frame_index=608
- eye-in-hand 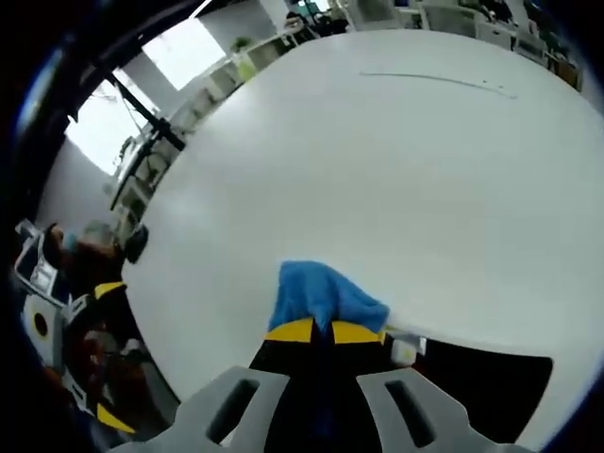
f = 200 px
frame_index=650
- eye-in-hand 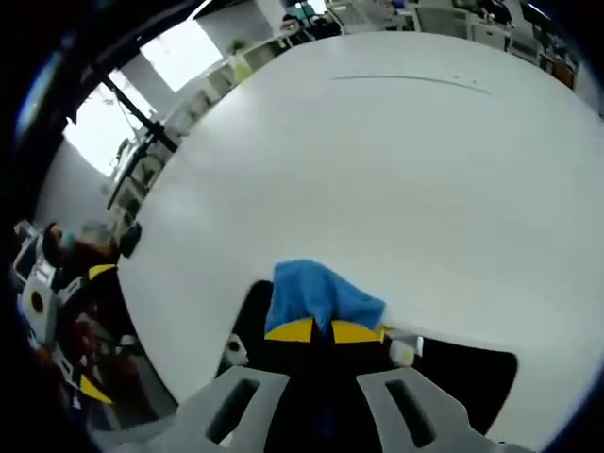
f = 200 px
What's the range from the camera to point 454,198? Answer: Maybe 13.8 cm.
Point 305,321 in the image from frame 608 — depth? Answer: Roughly 10.3 cm from the viewpoint.
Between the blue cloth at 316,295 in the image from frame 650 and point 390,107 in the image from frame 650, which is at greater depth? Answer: Point 390,107 in the image from frame 650, by depth.
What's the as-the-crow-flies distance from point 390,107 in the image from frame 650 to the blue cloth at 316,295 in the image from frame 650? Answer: I get 24.9 cm.
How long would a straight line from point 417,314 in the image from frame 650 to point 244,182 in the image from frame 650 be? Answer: Close to 23.8 cm.
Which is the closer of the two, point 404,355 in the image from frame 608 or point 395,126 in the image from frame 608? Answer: Point 404,355 in the image from frame 608 is in front.
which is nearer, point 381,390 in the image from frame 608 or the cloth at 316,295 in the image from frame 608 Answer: Point 381,390 in the image from frame 608 sits closer.
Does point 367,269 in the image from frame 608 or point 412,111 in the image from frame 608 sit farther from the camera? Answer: I'd go with point 412,111 in the image from frame 608.
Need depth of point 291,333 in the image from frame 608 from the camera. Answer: The camera is 8.9 cm from point 291,333 in the image from frame 608.
